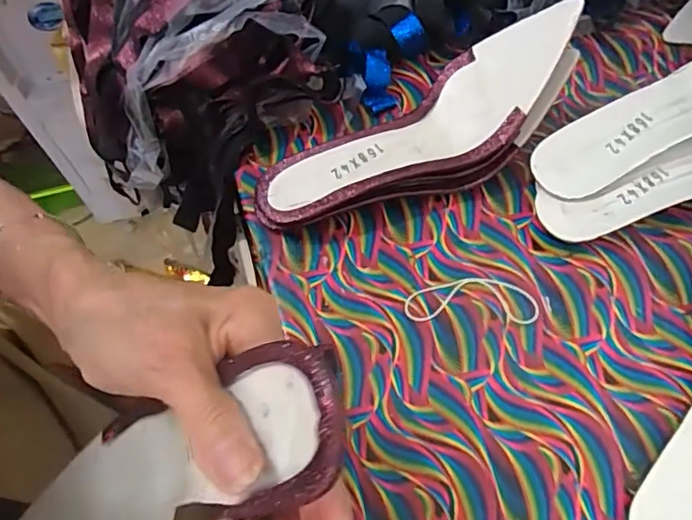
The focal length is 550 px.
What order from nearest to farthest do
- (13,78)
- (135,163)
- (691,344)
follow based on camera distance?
(691,344) < (135,163) < (13,78)

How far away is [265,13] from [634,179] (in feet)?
0.989

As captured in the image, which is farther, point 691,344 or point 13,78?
point 13,78

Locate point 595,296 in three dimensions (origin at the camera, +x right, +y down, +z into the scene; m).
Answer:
(0.174, 0.025, 0.398)

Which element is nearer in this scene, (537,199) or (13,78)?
(537,199)

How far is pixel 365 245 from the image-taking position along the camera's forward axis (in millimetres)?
411

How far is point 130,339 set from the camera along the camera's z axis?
0.688 ft

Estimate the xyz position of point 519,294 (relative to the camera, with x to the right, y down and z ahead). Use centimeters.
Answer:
(12.2, 2.3, 39.6)

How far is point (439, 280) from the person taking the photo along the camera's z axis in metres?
0.400

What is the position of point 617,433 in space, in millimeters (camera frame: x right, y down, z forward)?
(167, 106, 356)

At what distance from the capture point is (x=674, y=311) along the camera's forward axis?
0.393 meters

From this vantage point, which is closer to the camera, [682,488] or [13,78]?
[682,488]

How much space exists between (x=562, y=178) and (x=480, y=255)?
0.083 m

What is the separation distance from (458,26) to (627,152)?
0.578 ft

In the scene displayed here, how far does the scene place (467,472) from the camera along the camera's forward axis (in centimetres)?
34.4

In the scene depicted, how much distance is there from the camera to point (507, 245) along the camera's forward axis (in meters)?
0.415

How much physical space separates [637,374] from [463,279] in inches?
4.89

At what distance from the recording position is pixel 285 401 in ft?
0.631

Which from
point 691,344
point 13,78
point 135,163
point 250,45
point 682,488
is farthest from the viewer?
point 13,78

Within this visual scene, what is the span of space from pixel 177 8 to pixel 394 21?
7.12 inches

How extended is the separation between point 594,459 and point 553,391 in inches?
1.72

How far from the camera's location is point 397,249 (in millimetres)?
410

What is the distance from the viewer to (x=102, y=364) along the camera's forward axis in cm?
21.9
